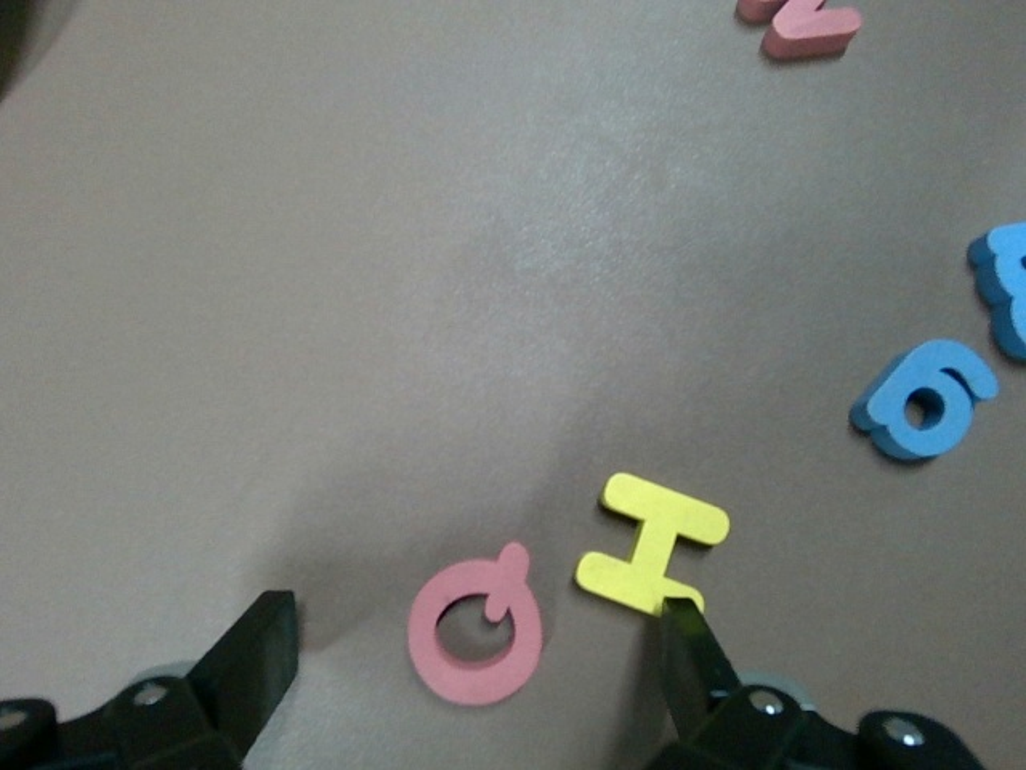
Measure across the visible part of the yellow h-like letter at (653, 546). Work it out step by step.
Actual span ≈ 3.0 cm
Edges: (633, 609), (673, 489)
Span in the image = √((673 - 633)² + (609 - 489)²) = 126 px
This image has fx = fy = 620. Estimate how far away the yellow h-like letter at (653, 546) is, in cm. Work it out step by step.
Depth = focal length × actual span / span in the image = 620 × 3.0 / 126 = 14.8 cm
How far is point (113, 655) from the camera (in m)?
0.150
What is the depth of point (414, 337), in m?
0.165
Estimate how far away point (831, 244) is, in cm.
17.2
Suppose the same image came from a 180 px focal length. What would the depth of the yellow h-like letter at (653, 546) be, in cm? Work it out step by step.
Depth = focal length × actual span / span in the image = 180 × 3.0 / 126 = 4.3 cm
